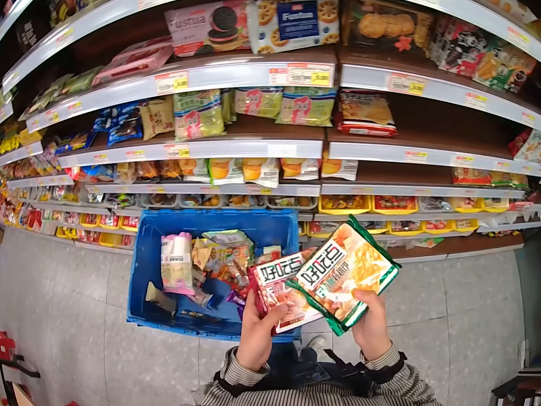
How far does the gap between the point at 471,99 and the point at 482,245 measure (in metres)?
1.48

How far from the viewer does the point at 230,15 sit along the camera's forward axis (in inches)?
12.94

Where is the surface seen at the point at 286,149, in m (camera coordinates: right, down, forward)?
(0.035, -0.118, 0.536)

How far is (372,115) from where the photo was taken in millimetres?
490

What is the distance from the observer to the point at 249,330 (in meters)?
0.35

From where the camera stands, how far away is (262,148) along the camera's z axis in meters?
0.55

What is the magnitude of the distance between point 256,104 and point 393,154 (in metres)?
0.34

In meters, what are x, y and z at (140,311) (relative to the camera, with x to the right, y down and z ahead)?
(-0.472, 0.378, 0.716)

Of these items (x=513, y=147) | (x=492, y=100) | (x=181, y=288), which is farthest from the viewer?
(x=181, y=288)

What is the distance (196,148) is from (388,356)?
0.59 metres

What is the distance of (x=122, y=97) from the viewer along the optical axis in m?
0.56

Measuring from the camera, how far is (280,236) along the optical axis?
3.126ft

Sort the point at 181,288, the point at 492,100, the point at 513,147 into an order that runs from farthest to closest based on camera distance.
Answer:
1. the point at 181,288
2. the point at 513,147
3. the point at 492,100

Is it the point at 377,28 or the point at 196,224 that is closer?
the point at 377,28

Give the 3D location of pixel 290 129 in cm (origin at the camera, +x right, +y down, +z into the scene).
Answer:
(4.2, -16.7, 54.1)

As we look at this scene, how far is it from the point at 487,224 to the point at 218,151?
1.31m

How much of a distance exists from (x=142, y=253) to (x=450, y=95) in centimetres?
99.9

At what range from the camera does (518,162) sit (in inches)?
18.26

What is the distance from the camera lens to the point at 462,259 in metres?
1.26

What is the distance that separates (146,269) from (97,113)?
0.55 metres

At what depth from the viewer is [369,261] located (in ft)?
1.14

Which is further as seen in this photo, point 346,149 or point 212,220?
point 212,220
